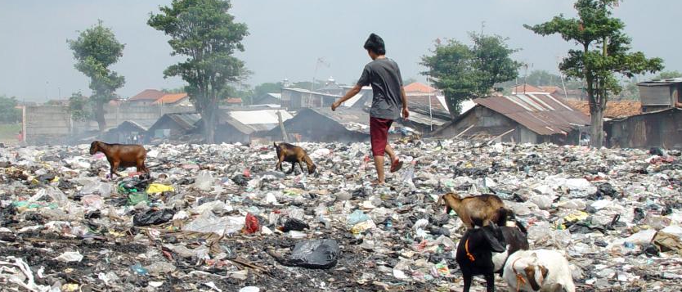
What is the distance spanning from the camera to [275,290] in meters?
3.79

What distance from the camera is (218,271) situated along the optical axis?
4.01m

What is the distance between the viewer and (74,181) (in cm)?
734

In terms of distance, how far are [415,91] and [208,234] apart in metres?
50.9

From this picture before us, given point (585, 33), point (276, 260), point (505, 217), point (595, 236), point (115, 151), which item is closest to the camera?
point (505, 217)

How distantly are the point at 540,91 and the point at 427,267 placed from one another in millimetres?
48852

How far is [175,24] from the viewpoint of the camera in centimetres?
2639

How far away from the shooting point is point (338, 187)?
7073 mm

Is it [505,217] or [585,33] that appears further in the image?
[585,33]

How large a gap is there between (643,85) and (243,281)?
29.2m

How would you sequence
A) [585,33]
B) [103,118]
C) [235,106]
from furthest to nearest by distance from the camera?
[235,106]
[103,118]
[585,33]

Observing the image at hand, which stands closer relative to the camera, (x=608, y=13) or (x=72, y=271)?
(x=72, y=271)

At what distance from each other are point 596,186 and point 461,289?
406cm

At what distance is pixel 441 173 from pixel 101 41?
967 inches

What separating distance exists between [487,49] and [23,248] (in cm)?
2972

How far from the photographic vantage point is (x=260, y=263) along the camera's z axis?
13.9 feet

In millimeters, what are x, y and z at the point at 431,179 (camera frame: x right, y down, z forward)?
(1056, 391, 7669)

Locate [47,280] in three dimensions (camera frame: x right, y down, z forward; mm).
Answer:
(-1625, 741, 3585)

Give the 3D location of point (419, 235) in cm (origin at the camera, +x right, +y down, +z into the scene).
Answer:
(63, 71, 521)

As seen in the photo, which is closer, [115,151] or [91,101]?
[115,151]

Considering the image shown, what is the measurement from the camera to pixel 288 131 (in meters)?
29.4

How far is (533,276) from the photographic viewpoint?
122 inches

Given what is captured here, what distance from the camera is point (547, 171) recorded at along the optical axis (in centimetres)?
930
